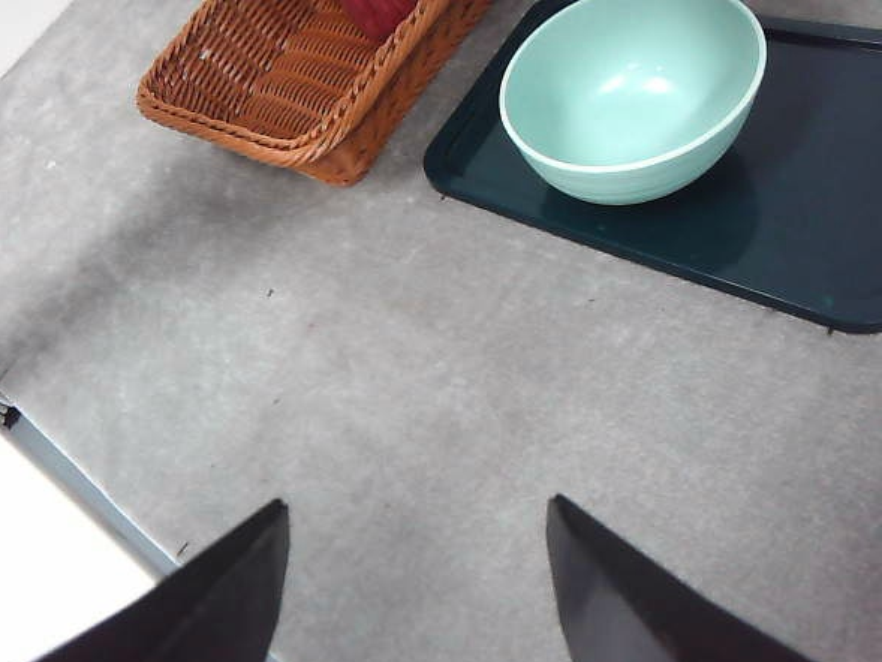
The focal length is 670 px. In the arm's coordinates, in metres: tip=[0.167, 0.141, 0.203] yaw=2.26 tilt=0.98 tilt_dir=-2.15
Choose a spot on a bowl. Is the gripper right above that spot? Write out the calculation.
Bowl: pixel (634, 96)
Where the gripper would land: (597, 659)
Offset right in the image ≈ 0.059 m
Offset up in the image ≈ 0.278 m
Image right, in the arm's axes = (cos(yaw), sin(yaw)) = (cos(2.26), sin(2.26)) = (-0.636, 0.772)
Image up, in the arm's axes = (-sin(yaw), cos(yaw)) = (-0.772, -0.636)
Move = offset right · image right + offset up · image up = 0.059 · (-0.636, 0.772) + 0.278 · (-0.772, -0.636) = (-0.252, -0.131) m
Goal = tip + move = (0.167, 0.141) + (-0.252, -0.131) = (-0.085, 0.010) m
Length of the move = √((-0.252)² + (-0.131)²) = 0.284 m
Lined up (within 0.02 m)? 0.284 ≥ 0.02, so no
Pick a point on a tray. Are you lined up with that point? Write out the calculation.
Tray: pixel (779, 225)
Where the gripper would land: (597, 659)
Offset right in the image ≈ 0.109 m
Offset up in the image ≈ 0.181 m
Image right, in the arm's axes = (cos(yaw), sin(yaw)) = (cos(2.26), sin(2.26)) = (-0.636, 0.772)
Image up, in the arm's axes = (-sin(yaw), cos(yaw)) = (-0.772, -0.636)
Move = offset right · image right + offset up · image up = 0.109 · (-0.636, 0.772) + 0.181 · (-0.772, -0.636) = (-0.209, -0.031) m
Goal = tip + move = (0.167, 0.141) + (-0.209, -0.031) = (-0.042, 0.110) m
Length of the move = √((-0.209)² + (-0.031)²) = 0.211 m
Lined up (within 0.02 m)? 0.211 ≥ 0.02, so no
